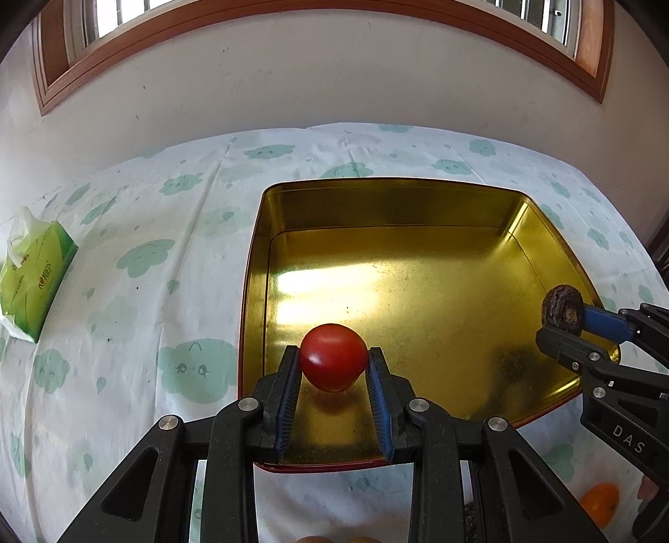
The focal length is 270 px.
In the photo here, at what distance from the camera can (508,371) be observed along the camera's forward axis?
14.4 cm

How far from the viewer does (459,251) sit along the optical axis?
210 mm

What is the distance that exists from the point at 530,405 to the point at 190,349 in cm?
23.4

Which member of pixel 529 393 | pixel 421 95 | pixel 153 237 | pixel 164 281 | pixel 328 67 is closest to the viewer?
pixel 529 393

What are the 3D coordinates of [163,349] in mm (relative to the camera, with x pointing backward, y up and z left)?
(-150, -52, 117)

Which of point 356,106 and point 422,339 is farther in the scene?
point 356,106

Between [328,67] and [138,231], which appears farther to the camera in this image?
[328,67]

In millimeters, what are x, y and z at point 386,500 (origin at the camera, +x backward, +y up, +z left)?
(-99, -119, -28)

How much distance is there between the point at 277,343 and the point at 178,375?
0.070 metres

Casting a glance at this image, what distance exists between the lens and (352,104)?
0.461 metres

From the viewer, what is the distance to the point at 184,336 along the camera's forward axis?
0.519 ft

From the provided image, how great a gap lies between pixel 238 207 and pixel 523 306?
0.275 m

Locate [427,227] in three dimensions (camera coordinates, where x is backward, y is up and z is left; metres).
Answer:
(-0.225, 0.039, -0.082)

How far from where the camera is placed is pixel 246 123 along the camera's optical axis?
0.468 metres

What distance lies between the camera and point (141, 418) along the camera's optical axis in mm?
118

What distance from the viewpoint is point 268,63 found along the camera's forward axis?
0.380m

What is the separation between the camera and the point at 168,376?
138mm

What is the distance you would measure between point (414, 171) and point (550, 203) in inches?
8.74

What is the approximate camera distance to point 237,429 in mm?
62

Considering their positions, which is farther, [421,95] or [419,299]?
[421,95]

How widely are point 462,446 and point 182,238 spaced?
25.5 cm

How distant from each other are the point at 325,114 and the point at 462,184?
0.392 metres

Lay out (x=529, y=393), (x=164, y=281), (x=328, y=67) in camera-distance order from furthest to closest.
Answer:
1. (x=328, y=67)
2. (x=164, y=281)
3. (x=529, y=393)
